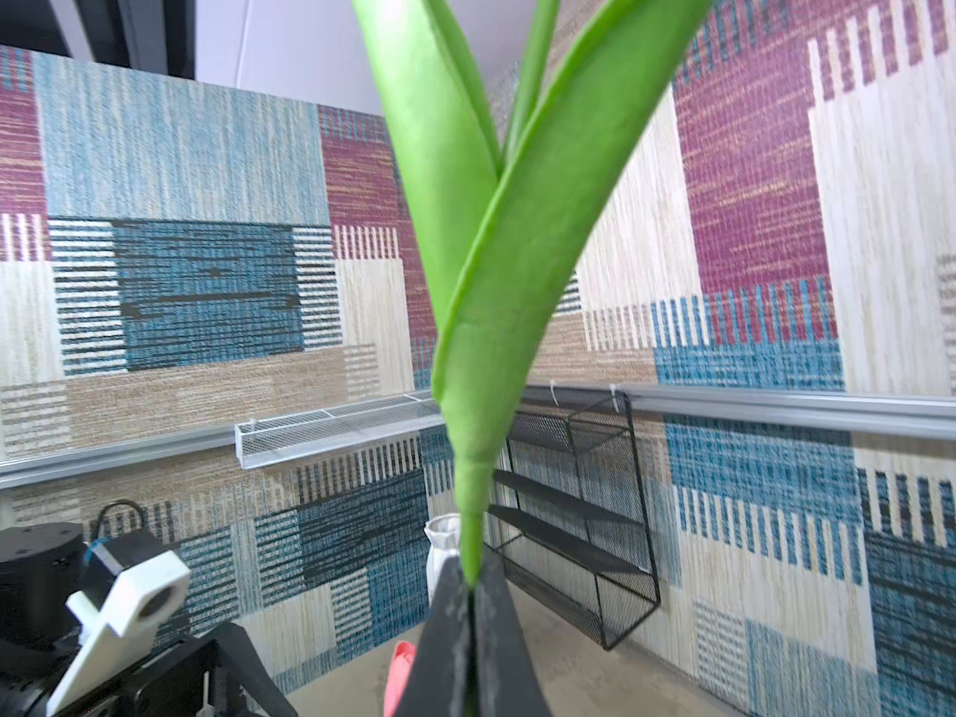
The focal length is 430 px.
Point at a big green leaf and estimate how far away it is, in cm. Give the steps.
Location: (436, 108)
Opposite edges: (392, 141), (489, 115)
Apparent size = √((489 − 392)² + (141 − 115)²) = 100 px
Real size ≈ 1.9 cm
Depth = focal length × real size ÷ apparent size = 430 × 1.9 ÷ 100 = 8.2 cm
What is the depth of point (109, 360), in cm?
63.6
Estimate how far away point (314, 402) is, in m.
0.793
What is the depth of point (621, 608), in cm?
68.5
